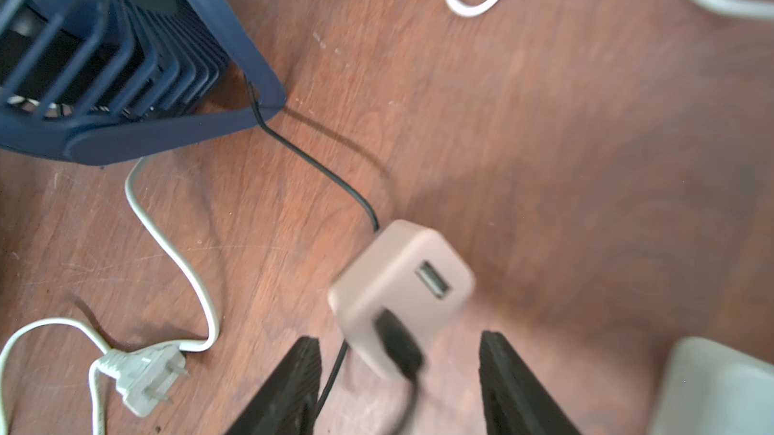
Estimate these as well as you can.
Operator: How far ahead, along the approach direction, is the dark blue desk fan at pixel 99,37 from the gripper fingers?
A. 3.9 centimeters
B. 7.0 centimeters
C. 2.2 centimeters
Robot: B. 7.0 centimeters
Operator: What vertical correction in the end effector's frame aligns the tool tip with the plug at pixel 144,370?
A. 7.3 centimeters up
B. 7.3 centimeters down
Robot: B. 7.3 centimeters down
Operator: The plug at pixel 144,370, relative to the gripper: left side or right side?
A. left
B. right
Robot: A. left
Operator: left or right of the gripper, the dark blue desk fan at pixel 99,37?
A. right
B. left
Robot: B. left
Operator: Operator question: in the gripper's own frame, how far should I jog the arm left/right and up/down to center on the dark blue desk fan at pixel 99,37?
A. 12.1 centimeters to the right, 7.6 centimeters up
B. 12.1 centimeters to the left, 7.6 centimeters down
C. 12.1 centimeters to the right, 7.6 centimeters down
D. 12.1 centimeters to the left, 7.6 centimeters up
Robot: D. 12.1 centimeters to the left, 7.6 centimeters up
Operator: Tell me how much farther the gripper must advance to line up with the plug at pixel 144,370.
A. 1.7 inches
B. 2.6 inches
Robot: A. 1.7 inches
